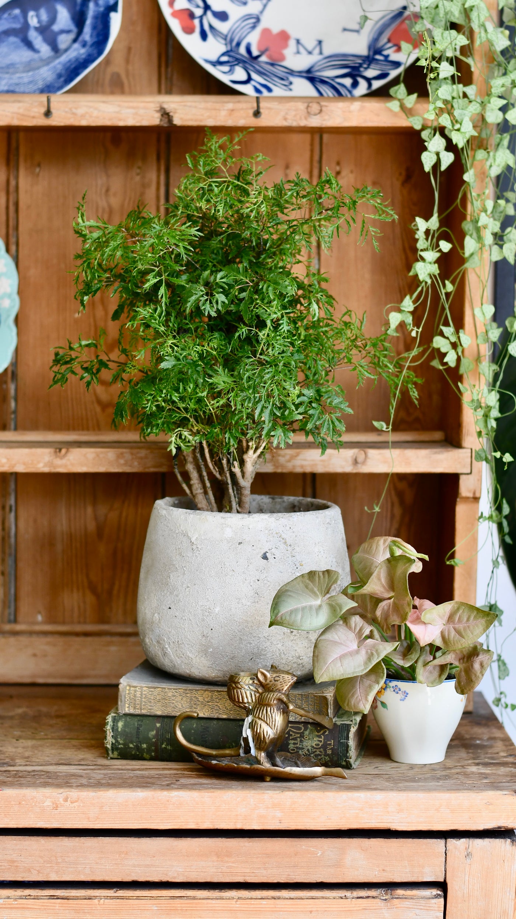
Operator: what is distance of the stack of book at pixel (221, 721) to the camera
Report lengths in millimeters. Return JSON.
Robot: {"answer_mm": 1006}
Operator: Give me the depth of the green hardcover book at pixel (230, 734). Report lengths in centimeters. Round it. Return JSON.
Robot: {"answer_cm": 100}
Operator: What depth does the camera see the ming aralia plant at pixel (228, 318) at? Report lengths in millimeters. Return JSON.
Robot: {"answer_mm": 1019}
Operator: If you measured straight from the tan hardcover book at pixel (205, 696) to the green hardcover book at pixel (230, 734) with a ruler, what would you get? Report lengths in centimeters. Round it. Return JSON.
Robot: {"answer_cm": 4}
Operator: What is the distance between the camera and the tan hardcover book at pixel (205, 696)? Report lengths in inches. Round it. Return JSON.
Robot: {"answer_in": 40}
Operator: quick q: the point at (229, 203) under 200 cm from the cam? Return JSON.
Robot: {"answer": true}
